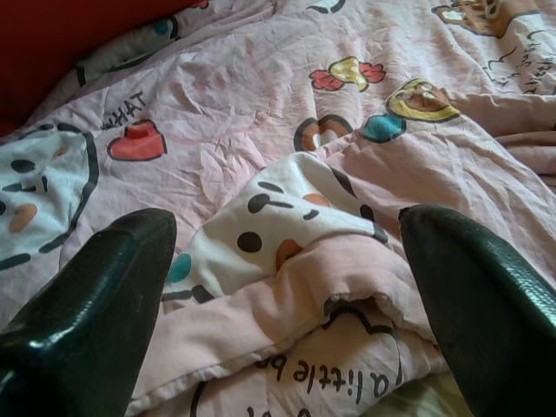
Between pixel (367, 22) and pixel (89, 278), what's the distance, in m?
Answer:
0.624 m
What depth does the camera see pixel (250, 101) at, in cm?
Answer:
45.4 cm
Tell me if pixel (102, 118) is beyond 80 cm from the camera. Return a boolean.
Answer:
False
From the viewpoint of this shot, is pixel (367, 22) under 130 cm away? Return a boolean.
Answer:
True
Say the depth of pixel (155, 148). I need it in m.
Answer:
0.401 m
